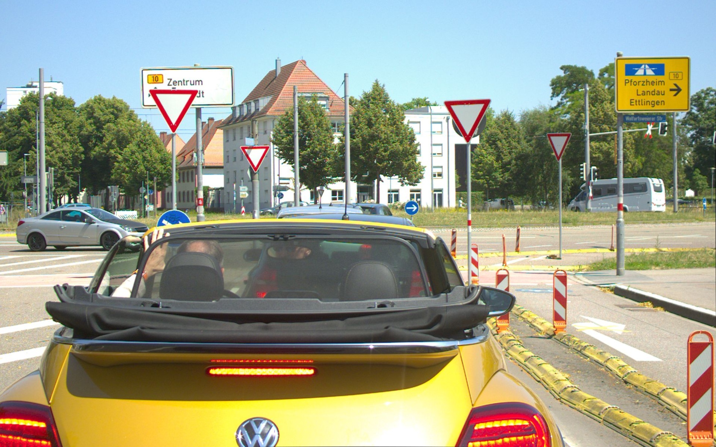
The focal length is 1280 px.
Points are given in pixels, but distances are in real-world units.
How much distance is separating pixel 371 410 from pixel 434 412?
0.17 m

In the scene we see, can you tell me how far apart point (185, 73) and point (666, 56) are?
9.68m

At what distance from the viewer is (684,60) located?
25.5 metres

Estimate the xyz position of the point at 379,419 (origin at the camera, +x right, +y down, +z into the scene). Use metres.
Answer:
(0.06, 0.53, 3.42)

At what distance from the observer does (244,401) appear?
3.43 m

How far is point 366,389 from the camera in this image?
349cm

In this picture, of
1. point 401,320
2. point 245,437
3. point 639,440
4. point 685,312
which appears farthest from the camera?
point 685,312

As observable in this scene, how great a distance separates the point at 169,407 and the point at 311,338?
521 mm

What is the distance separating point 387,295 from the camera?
183 inches

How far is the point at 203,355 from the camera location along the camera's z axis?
11.8 ft

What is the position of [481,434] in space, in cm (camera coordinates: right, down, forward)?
(35, 60, 358)

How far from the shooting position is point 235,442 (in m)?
3.33

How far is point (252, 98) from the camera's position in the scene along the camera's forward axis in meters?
25.5

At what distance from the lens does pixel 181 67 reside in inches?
1001

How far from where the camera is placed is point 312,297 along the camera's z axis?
4.64 meters

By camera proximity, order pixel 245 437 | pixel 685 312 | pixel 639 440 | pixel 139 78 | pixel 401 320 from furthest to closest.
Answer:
pixel 139 78 → pixel 685 312 → pixel 639 440 → pixel 401 320 → pixel 245 437

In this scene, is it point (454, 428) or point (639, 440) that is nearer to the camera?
point (454, 428)

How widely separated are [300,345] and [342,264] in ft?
3.18

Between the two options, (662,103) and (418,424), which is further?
(662,103)

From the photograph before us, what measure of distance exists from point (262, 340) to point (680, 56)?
914 inches

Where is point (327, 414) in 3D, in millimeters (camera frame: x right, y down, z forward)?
(-75, 524, 3449)

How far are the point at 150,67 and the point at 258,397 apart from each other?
22198 millimetres
